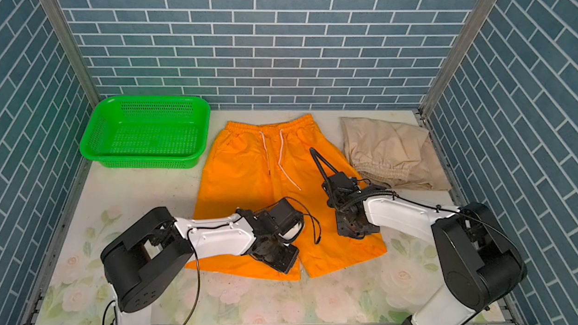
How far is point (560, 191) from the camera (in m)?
0.730
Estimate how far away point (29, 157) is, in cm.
87.5
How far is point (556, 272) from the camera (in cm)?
74.3
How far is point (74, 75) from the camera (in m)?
1.121
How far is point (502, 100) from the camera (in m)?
0.903
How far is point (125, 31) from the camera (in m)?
1.041
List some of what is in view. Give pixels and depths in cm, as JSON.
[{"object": "green plastic basket", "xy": [129, 132], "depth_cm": 118.2}]
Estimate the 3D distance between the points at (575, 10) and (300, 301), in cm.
86.6
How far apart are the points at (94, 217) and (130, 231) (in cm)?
55.3
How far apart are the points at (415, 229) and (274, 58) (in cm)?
71.7
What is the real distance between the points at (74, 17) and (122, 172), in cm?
48.5
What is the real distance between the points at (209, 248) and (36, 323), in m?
0.560
